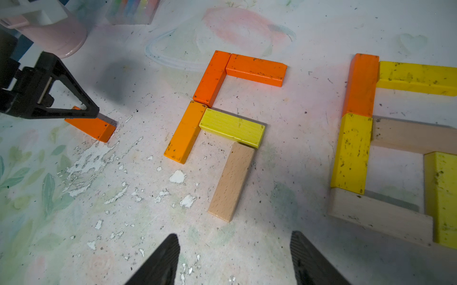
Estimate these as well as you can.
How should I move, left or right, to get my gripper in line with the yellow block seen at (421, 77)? Right.
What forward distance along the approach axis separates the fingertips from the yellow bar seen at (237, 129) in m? 0.146 m.
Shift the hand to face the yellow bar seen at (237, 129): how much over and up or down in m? 0.007 m right, 0.010 m up.
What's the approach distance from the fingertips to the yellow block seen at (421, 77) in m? 0.155 m.
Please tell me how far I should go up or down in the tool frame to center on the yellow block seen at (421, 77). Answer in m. 0.072 m up.
